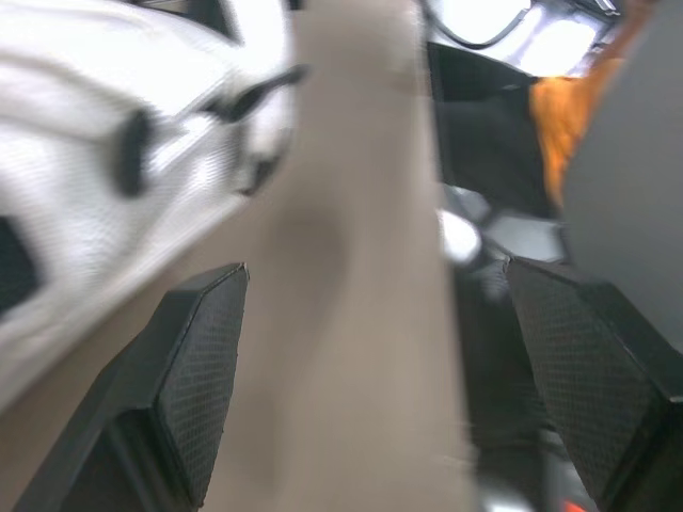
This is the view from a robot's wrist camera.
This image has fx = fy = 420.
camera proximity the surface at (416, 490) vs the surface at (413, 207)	the surface at (416, 490)
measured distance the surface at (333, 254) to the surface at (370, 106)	11 centimetres
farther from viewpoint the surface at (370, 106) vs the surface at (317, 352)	the surface at (370, 106)
